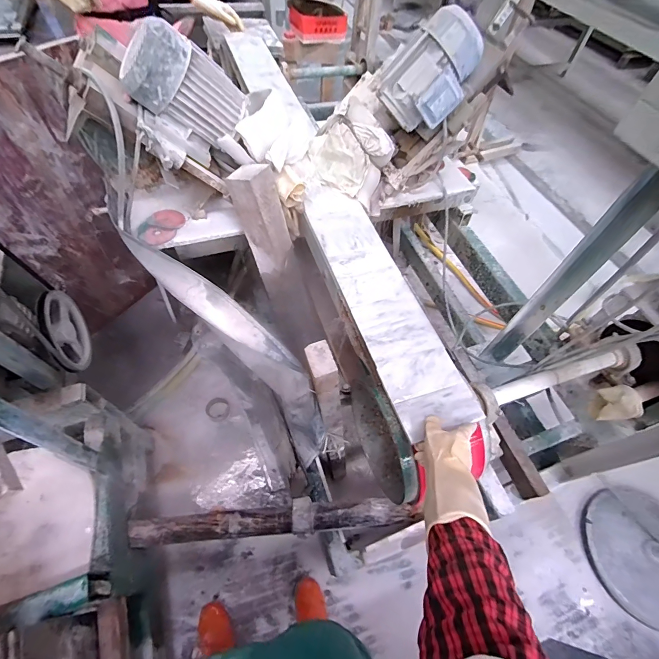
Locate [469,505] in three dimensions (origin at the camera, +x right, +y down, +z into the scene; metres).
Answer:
(0.171, 0.214, 0.428)

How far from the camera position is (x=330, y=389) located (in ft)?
2.382

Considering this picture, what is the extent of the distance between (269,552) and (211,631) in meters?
0.243

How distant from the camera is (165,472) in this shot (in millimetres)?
1220

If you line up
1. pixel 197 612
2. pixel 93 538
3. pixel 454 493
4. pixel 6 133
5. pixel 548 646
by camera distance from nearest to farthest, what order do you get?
pixel 454 493 < pixel 548 646 < pixel 93 538 < pixel 6 133 < pixel 197 612

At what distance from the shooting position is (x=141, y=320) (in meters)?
1.511

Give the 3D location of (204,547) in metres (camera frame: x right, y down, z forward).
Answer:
(-0.405, 0.705, 1.135)

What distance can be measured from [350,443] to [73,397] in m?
0.911

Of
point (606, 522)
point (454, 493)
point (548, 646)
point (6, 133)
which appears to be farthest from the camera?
point (606, 522)

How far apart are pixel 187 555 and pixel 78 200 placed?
118.5 centimetres

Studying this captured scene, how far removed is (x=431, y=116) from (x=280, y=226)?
451mm

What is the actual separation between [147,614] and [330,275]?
965 millimetres

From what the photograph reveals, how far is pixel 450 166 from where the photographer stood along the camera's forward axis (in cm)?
115.7

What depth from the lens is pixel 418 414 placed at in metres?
0.616

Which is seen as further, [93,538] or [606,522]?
[606,522]

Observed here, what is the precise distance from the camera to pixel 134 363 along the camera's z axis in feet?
4.612

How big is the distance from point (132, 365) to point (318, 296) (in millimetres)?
844

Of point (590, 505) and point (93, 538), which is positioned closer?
point (93, 538)

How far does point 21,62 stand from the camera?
81.6 cm

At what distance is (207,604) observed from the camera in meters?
1.055

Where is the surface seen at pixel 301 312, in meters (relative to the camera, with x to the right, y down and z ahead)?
(-0.090, -0.055, 1.116)

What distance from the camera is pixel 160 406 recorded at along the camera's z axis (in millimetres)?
1333

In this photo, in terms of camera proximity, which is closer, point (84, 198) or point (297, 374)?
point (297, 374)
